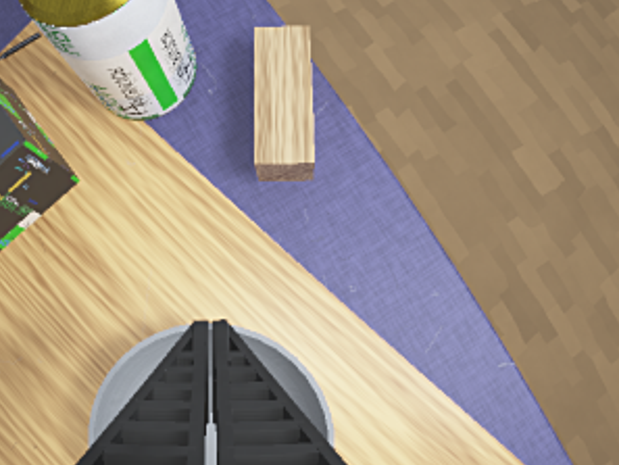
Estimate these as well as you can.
Is the camera more than 0.48 m away from the block seen at (x=284, y=105)?
no
Is the camera more than 0.3 m away from the can seen at (x=109, y=11)?
no
Is the camera more than 0.2 m away from pixel (x=171, y=255)?
yes
Is the camera more than 0.62 m away from pixel (x=61, y=324)?
no
Is the camera more than 0.5 m away from pixel (x=98, y=199)?
no
